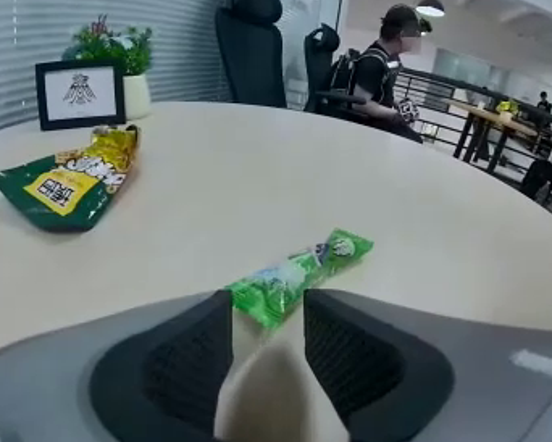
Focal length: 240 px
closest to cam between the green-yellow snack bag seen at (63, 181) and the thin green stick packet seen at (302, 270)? Comparing the green-yellow snack bag seen at (63, 181) with the thin green stick packet seen at (302, 270), the nearer to the camera is the thin green stick packet.
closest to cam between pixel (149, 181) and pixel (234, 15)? Comparing pixel (149, 181) with pixel (234, 15), the nearer to the camera is pixel (149, 181).
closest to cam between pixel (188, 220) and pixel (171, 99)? Comparing pixel (188, 220) with pixel (171, 99), the nearer to the camera is pixel (188, 220).
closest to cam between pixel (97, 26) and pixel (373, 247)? Comparing pixel (97, 26) with pixel (373, 247), the nearer to the camera is pixel (373, 247).
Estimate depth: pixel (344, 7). The camera's distance to pixel (344, 7) comes out to 209.7cm.
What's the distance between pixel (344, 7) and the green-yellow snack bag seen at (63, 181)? Going straight from pixel (344, 7) to the green-yellow snack bag seen at (63, 181) covers 323.6cm.
